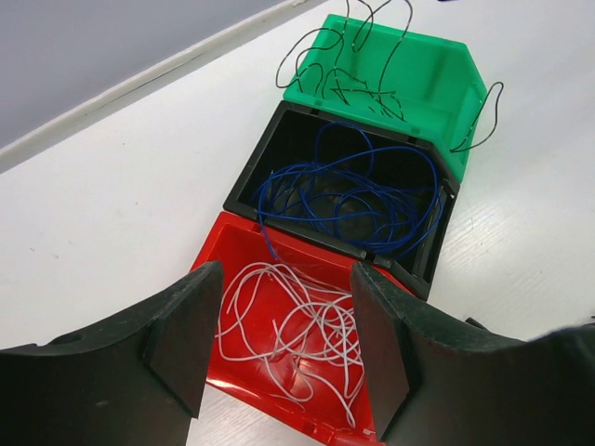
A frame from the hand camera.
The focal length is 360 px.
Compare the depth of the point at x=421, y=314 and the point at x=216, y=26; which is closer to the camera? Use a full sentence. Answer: In the depth comparison of the point at x=421, y=314 and the point at x=216, y=26, the closer one is the point at x=421, y=314.
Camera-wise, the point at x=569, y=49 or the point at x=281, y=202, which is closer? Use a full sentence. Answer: The point at x=569, y=49 and the point at x=281, y=202 differ in depth, and the closer of them is the point at x=281, y=202.
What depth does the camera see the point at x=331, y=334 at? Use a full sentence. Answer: Measured from the camera, the point at x=331, y=334 is 30.8 cm away.
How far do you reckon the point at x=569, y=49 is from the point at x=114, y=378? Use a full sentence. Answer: The Euclidean distance from the point at x=569, y=49 to the point at x=114, y=378 measures 56.8 cm.
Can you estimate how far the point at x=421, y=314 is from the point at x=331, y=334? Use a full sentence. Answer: The direct distance between the point at x=331, y=334 and the point at x=421, y=314 works out to 23.1 cm.
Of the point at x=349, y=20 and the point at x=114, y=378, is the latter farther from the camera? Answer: no
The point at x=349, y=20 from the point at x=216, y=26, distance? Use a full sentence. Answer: The estimated distance from the point at x=216, y=26 to the point at x=349, y=20 is 20.9 cm.
